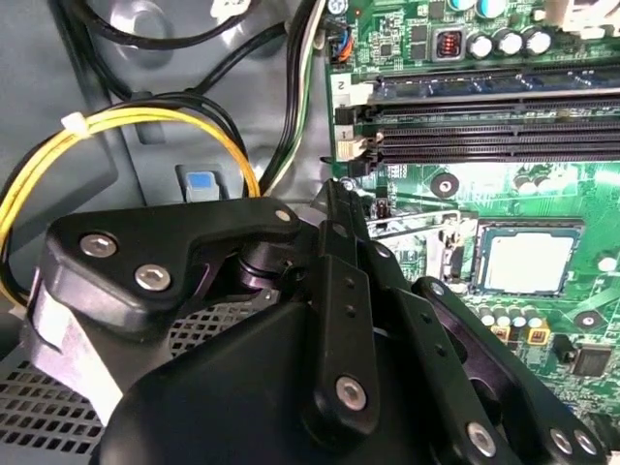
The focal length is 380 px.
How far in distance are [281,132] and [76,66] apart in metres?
0.09

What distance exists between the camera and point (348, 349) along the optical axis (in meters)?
0.07

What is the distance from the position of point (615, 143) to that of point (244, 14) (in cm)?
15.3

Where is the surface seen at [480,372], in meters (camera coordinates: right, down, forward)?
(0.046, 0.038, 0.101)

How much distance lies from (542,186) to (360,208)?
80 mm

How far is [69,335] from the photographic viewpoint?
0.226 feet

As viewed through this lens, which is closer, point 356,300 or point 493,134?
point 356,300

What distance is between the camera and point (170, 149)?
0.20 m

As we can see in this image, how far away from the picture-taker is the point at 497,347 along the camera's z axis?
0.10m

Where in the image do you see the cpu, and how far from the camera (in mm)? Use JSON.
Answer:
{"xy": [525, 259], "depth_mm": 173}

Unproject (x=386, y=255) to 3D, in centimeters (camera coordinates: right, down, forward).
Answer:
(2.6, 0.8, 12.8)

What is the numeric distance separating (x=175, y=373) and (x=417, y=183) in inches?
5.43

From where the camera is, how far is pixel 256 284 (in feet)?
0.36

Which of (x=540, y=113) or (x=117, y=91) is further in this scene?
(x=117, y=91)

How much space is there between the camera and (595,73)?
12.4cm

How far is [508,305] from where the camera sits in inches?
7.67

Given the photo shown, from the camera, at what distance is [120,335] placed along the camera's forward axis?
0.07 metres

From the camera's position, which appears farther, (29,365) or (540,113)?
(540,113)
